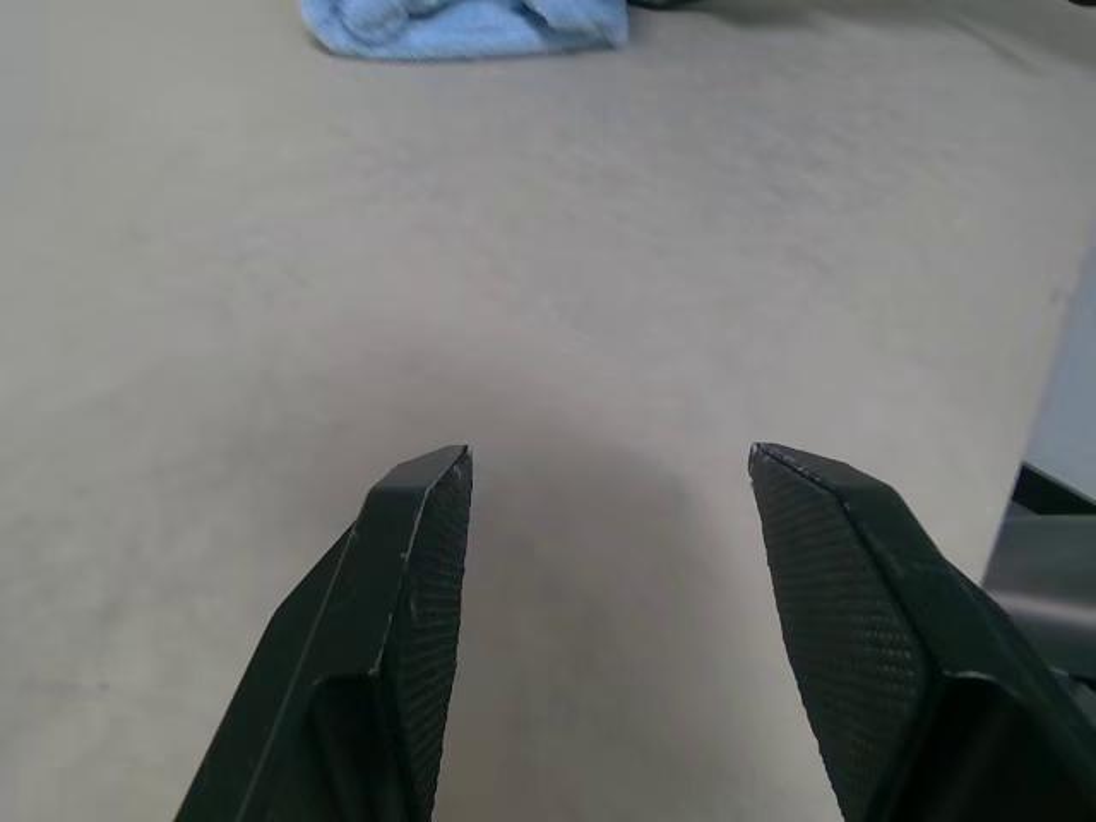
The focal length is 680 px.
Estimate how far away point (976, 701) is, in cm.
5.7
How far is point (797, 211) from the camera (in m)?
0.229
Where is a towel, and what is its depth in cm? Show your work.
Location: (464, 26)
Opposite edges: (310, 29), (627, 29)
Size in pixels = 627 − 310 = 317 px
Physical size ≈ 12.0 cm
Depth = focal length × physical size / size in pixels = 680 × 12.0 / 317 = 25.7 cm
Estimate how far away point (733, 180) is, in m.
0.234
